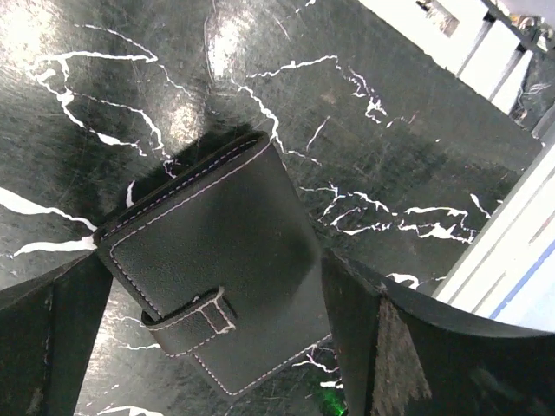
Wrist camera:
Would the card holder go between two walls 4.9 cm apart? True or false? false
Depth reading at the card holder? approx. 14 cm
